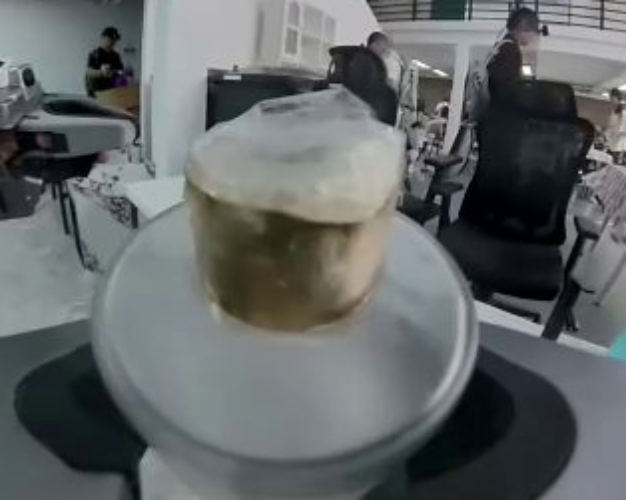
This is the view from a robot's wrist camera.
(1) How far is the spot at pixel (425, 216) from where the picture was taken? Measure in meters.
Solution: 1.400m
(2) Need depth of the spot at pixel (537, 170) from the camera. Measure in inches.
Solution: 47.3in
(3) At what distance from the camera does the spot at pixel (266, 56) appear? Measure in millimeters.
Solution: 2491mm
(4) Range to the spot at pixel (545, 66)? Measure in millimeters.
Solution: 4331mm
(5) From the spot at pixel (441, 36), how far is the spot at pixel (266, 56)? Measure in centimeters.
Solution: 481.6cm
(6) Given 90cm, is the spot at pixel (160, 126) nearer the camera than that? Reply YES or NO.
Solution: NO
